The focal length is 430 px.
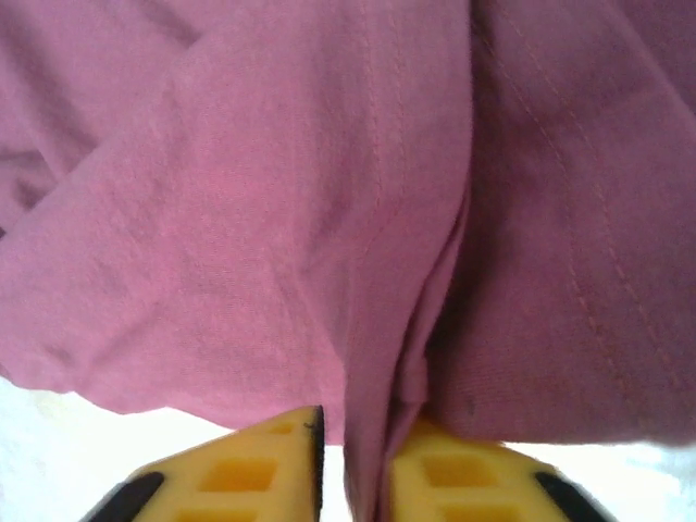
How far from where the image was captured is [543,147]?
9.4cm

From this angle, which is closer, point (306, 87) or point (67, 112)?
point (306, 87)

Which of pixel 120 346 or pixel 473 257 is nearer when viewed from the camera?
pixel 473 257

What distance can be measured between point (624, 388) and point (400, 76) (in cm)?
9.0

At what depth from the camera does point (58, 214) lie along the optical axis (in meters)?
0.155

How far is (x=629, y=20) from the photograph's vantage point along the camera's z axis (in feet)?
0.291

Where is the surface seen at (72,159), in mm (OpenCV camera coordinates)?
(-107, -41, 165)

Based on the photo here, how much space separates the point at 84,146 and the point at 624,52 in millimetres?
180

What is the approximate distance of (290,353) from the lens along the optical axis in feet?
0.458

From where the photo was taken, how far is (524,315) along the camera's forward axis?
0.104 metres

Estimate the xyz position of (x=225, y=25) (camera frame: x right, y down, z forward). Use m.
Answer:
(-0.036, -0.070, 0.123)

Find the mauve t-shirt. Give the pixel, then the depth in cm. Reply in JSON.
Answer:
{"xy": [272, 196], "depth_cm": 13.4}

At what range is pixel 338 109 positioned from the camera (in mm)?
112

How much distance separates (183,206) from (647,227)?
13.4 centimetres

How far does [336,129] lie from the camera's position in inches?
4.48

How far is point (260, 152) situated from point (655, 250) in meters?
0.107

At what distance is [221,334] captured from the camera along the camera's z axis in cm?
14.8

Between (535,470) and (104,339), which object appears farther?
(104,339)
